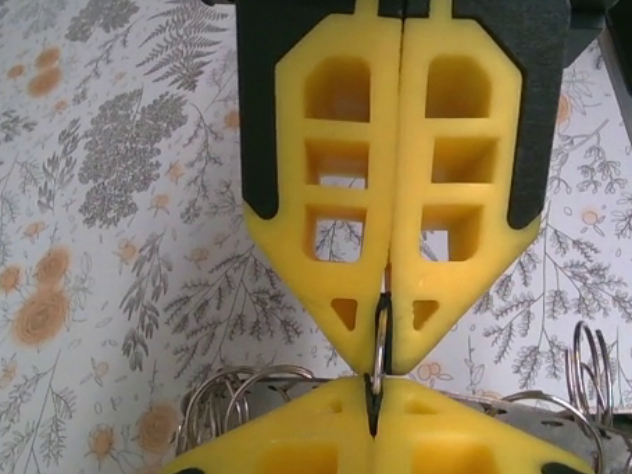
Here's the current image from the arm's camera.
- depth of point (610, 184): 0.33 m
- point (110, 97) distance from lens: 0.54 m
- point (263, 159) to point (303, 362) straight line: 0.27 m
